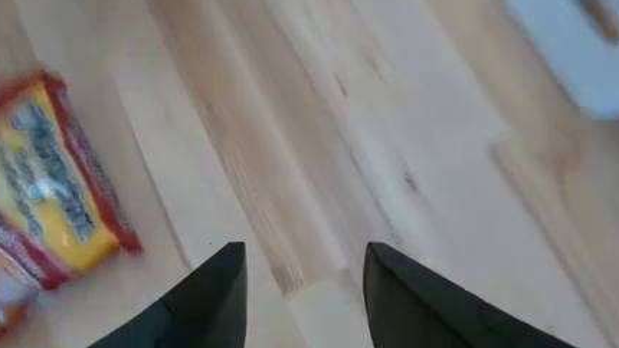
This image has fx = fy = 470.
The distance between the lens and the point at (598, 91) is 29 cm.
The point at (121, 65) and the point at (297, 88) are 12 cm apart.
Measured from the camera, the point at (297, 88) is 31 cm away.
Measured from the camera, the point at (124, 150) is 30 cm away.
